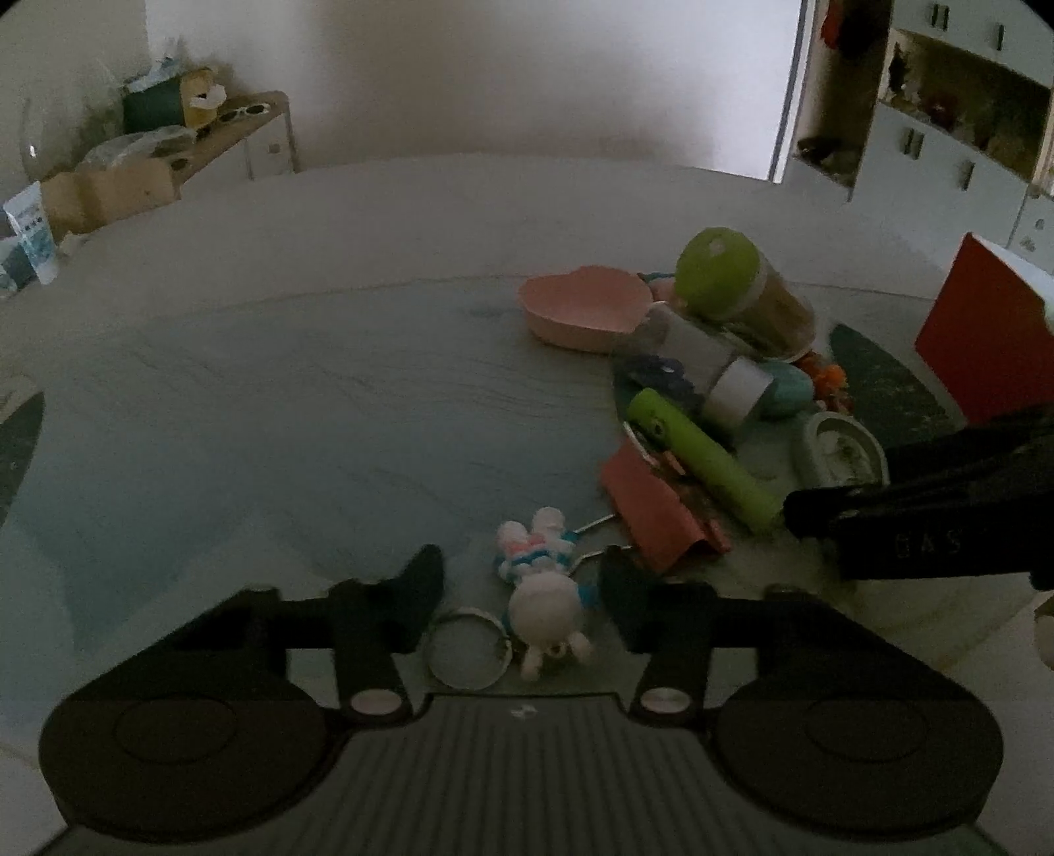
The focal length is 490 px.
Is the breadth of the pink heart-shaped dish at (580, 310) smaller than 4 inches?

yes

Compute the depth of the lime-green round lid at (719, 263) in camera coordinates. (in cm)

approx. 21 centimeters

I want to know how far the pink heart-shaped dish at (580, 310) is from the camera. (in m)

approx. 0.25 meters

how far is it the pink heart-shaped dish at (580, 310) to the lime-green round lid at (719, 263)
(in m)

approx. 0.08 meters

